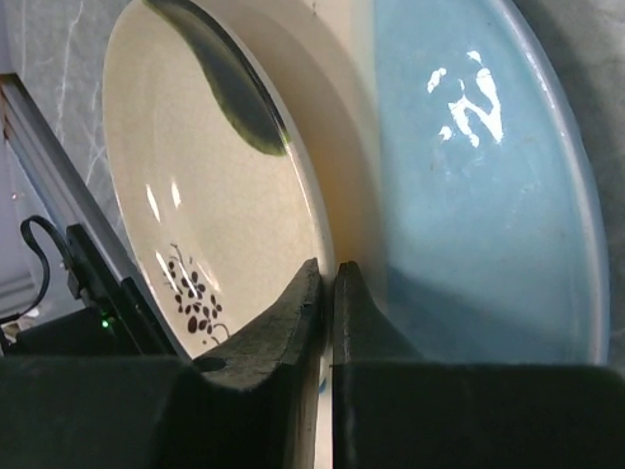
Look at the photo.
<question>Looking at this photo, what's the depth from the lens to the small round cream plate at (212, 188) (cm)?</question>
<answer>20.1 cm</answer>
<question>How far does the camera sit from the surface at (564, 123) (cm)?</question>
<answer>8.6 cm</answer>
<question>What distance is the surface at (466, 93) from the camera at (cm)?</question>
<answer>10.5 cm</answer>
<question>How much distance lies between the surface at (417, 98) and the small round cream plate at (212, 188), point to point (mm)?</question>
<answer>107 mm</answer>
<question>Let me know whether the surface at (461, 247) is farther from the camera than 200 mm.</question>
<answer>no</answer>
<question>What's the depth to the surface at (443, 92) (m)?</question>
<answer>0.110 m</answer>
